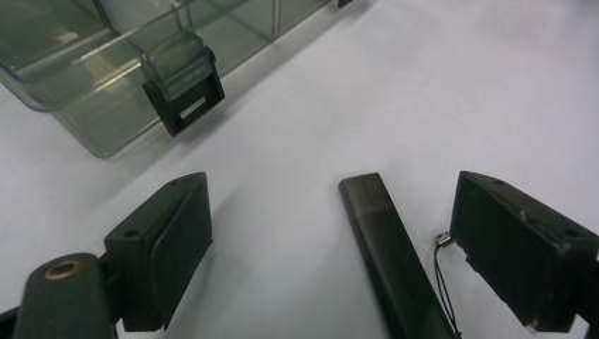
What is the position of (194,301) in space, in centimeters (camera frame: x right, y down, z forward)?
(-3.3, 4.1, 9.5)

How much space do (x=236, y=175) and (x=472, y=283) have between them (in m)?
0.094

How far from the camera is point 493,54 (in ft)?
0.563

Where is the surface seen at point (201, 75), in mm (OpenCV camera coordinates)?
(-36, -34, 110)

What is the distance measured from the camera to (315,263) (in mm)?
105

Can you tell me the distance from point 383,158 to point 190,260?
87 mm

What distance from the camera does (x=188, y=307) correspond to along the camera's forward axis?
9.4 cm

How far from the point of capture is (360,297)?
0.101 m

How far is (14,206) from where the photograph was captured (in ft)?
0.341

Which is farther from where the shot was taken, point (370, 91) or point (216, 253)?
point (370, 91)

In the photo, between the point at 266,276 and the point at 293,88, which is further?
the point at 293,88

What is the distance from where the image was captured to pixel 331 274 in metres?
0.104

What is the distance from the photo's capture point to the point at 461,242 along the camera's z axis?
3.54 inches

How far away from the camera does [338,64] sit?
0.506 ft

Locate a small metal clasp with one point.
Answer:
[444, 239]

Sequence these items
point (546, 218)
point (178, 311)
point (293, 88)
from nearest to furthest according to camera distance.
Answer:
1. point (546, 218)
2. point (178, 311)
3. point (293, 88)

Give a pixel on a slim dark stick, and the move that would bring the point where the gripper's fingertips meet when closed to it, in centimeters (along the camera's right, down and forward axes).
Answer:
(394, 260), offset (2.1, 2.2, -1.5)

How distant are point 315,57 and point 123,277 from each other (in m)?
0.131

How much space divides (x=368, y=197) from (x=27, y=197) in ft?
0.392
